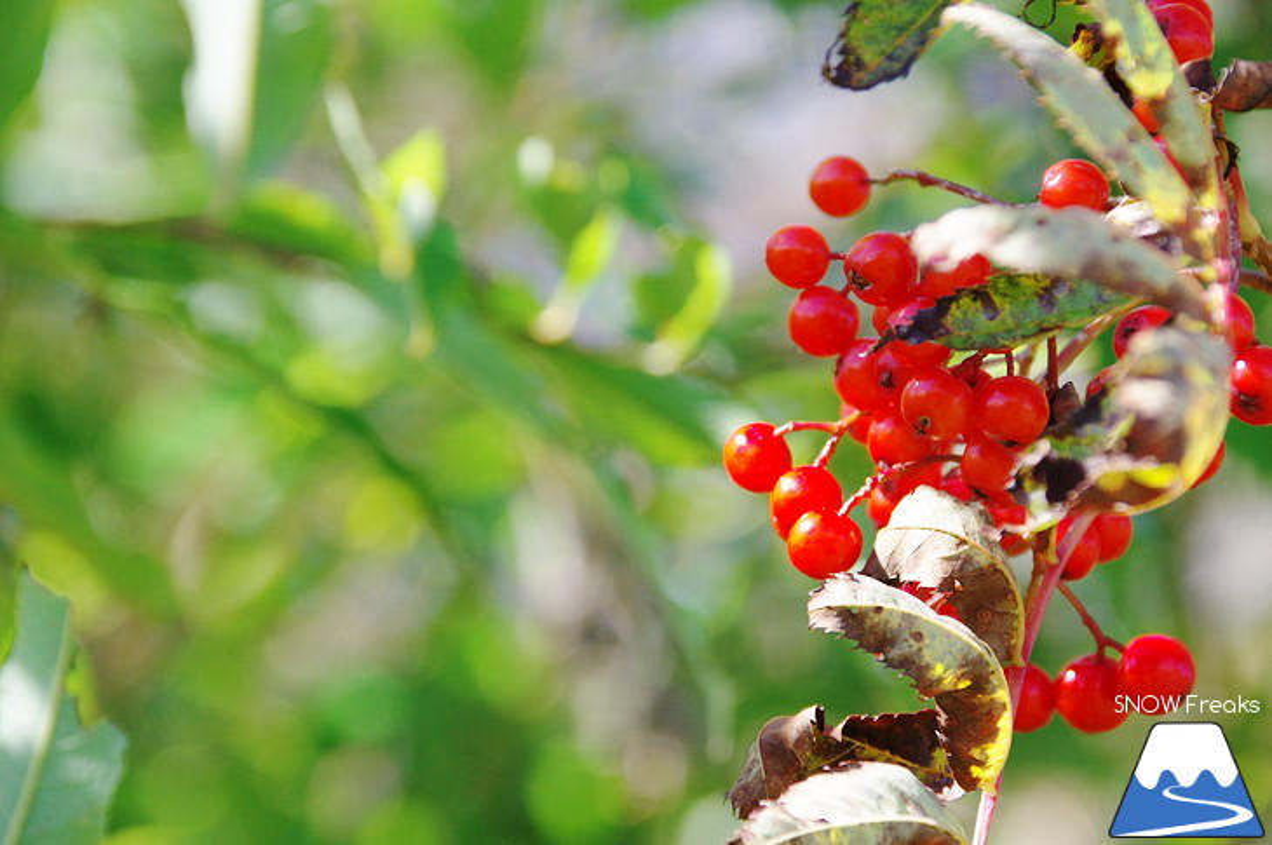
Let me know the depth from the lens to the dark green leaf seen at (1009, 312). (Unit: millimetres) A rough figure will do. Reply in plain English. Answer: The camera is 237 mm from the dark green leaf seen at (1009, 312).
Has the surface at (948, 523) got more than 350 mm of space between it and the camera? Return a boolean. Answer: false
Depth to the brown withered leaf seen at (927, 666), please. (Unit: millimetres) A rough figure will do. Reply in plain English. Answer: Close to 240 mm.
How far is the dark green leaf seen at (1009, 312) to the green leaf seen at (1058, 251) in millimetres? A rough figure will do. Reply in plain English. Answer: It's about 28 mm.
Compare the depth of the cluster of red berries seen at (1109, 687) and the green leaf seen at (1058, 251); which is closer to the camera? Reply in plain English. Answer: Looks like the green leaf.
